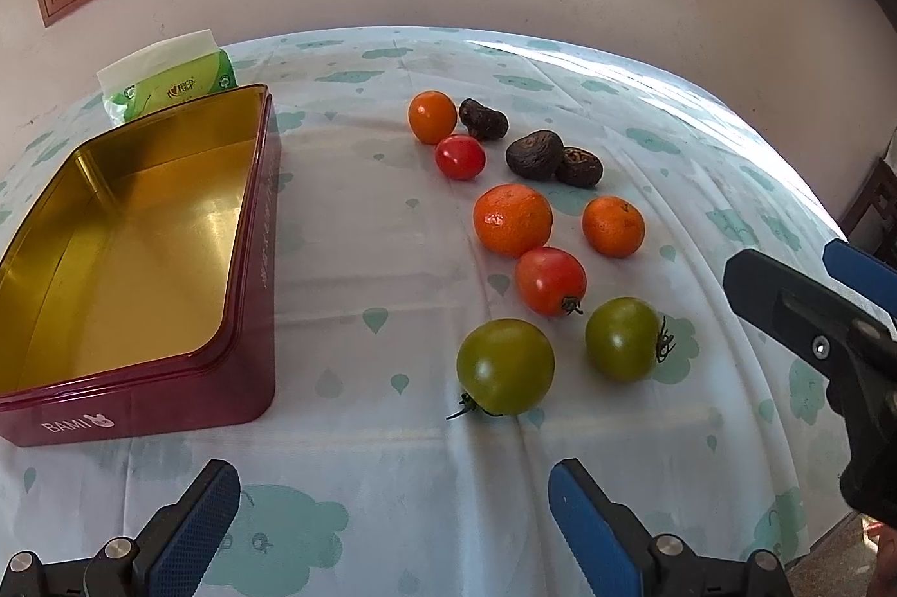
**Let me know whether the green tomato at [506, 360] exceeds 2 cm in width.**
Yes.

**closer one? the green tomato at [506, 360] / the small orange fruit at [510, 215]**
The green tomato.

